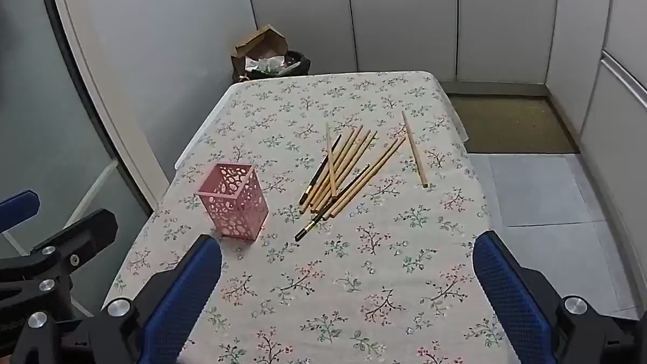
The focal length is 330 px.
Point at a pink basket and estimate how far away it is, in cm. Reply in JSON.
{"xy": [232, 196], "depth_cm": 44.4}
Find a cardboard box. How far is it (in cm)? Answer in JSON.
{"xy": [268, 43], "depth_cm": 118.6}
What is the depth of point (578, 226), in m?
0.77
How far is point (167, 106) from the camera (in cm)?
80.4
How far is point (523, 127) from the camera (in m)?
1.15
